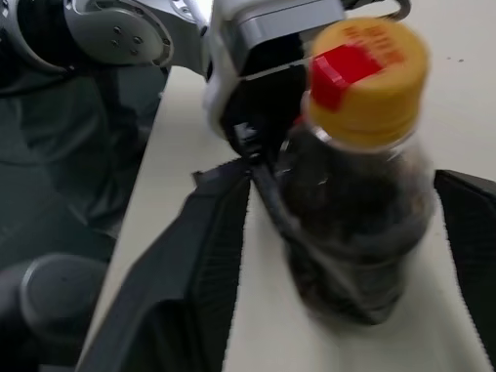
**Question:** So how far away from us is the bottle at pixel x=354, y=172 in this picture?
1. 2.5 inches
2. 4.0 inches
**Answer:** 2.

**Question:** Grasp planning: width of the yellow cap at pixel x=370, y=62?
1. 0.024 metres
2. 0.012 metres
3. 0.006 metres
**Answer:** 1.

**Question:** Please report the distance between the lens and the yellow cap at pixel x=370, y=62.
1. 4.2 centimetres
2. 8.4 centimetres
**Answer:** 2.

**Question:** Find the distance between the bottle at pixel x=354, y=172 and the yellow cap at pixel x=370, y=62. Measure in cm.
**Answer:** 3.0 centimetres.

